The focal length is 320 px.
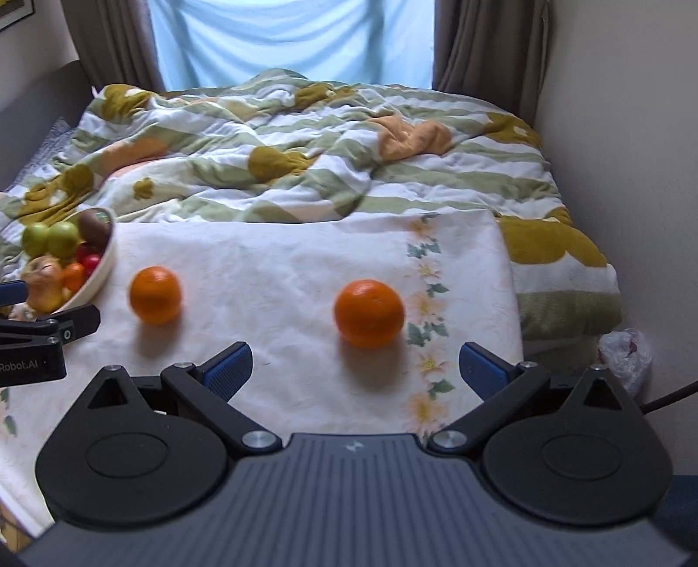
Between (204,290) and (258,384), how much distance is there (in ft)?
0.381

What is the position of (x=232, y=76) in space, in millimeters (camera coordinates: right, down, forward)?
(-570, -908, 1274)

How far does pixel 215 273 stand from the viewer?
31.4cm

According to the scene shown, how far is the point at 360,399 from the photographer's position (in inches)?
9.30

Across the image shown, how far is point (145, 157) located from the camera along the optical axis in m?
0.776

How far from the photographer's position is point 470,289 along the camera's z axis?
29.3cm

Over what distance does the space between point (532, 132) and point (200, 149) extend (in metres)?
1.024

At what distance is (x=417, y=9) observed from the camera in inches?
39.49

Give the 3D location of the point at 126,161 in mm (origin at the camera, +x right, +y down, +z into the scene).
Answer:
(-675, -318, 759)

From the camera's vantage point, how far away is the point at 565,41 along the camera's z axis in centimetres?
68.7

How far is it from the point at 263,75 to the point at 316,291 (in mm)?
1153

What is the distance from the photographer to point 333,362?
25.6cm

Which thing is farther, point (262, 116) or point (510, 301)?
point (262, 116)

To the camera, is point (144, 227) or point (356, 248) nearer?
point (356, 248)

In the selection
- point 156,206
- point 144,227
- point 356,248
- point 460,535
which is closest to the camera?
point 460,535

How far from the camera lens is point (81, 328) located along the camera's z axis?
13.5cm

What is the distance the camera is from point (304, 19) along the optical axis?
1.067 meters

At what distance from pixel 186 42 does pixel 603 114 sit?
168.5 cm

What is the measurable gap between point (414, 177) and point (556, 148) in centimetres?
61.0

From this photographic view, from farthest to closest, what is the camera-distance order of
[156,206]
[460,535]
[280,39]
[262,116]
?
[280,39] > [262,116] > [156,206] > [460,535]

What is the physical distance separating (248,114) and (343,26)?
0.634 meters

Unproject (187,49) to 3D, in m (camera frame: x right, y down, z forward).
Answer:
(-0.793, -1.050, 1.146)

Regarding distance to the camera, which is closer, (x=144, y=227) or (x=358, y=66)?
(x=144, y=227)
